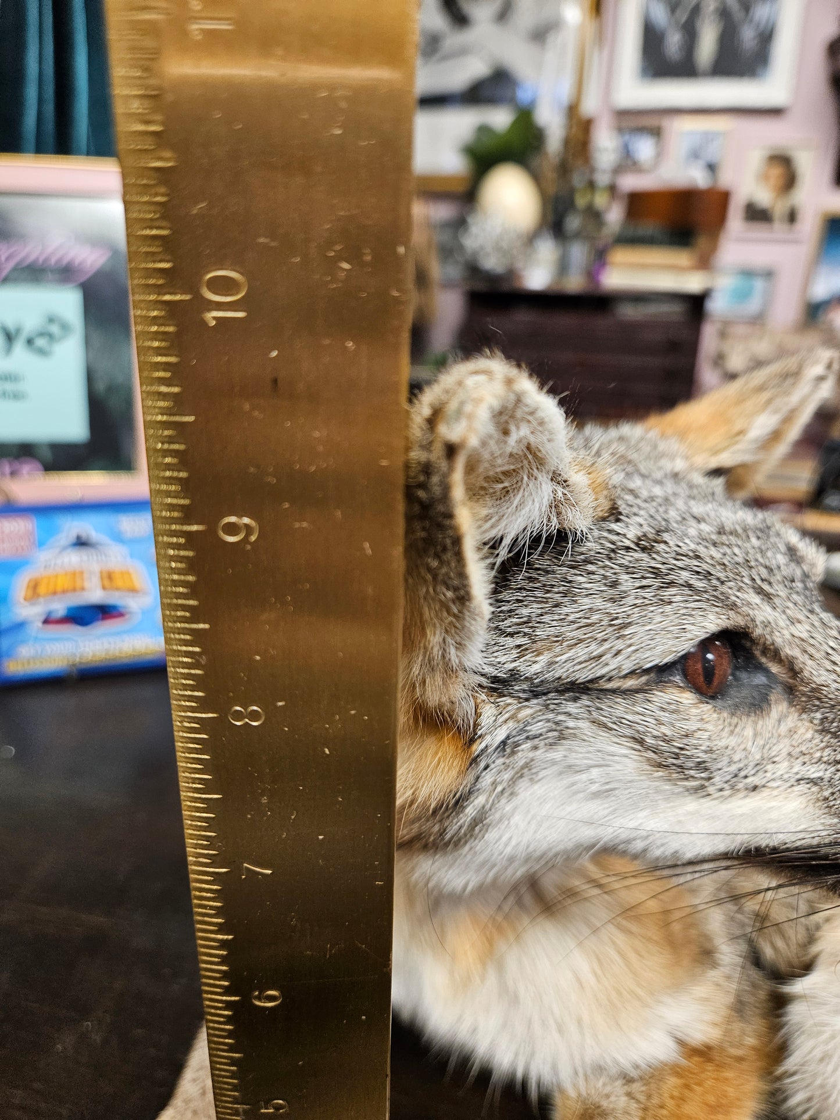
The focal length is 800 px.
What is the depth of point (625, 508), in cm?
52.6
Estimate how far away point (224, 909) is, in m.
0.452
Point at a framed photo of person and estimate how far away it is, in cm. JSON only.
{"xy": [775, 189], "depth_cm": 158.2}
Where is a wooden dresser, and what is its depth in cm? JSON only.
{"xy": [594, 343], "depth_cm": 142.8}
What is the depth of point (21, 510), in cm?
77.8
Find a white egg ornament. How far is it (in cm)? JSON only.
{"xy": [511, 197], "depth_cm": 151.7}
